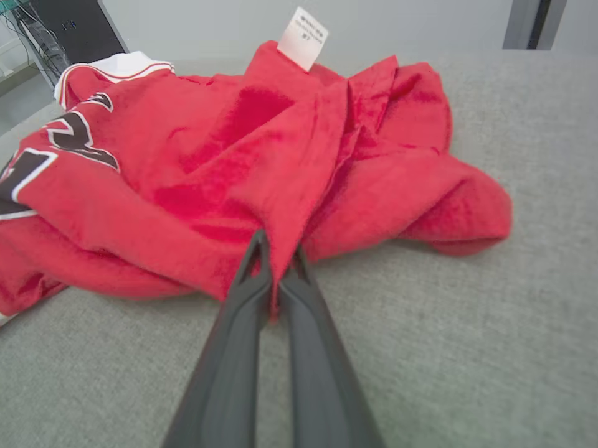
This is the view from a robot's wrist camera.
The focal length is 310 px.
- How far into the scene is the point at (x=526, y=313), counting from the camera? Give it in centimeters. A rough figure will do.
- The depth is 10 centimeters.
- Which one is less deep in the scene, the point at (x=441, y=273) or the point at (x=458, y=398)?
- The nearer one is the point at (x=458, y=398).
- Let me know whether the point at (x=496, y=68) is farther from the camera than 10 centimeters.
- yes
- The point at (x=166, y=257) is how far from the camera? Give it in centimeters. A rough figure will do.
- It's about 11 centimeters away.
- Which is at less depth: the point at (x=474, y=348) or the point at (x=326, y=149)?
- The point at (x=474, y=348) is nearer.
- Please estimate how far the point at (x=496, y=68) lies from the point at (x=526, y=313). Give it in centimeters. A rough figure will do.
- About 19 centimeters apart.
